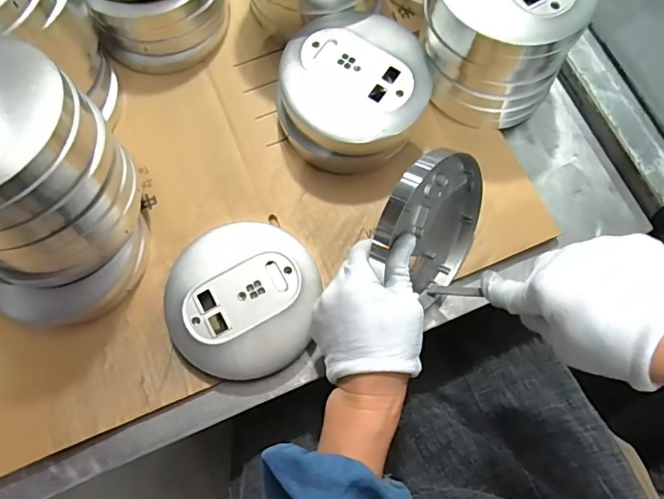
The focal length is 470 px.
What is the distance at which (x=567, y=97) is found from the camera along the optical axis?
47.1 cm

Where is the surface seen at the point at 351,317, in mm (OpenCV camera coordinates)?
(13, 45, 319)

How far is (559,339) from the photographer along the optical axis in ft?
0.935

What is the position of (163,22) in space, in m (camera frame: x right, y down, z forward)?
(-0.161, -0.217, 0.453)

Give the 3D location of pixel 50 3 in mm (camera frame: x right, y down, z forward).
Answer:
(-220, -192, 370)

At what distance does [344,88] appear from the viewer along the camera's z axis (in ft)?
1.325

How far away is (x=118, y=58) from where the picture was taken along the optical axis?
0.474 metres

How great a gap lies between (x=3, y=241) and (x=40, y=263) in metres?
0.039

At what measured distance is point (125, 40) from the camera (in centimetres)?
46.0

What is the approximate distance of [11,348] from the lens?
404mm

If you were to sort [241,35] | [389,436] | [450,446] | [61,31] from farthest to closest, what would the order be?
[241,35]
[450,446]
[61,31]
[389,436]

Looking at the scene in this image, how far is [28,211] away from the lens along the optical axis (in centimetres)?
33.4

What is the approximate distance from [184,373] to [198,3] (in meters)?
0.347

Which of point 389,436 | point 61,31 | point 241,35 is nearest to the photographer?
point 389,436

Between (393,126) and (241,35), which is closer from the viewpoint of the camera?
(393,126)

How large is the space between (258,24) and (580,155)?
35.0cm

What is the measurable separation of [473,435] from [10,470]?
1.294ft

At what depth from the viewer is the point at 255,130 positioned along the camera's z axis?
46.0 cm

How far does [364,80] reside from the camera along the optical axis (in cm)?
40.5

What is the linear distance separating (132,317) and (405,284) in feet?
0.779

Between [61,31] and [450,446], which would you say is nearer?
[61,31]

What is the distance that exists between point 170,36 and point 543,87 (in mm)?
362
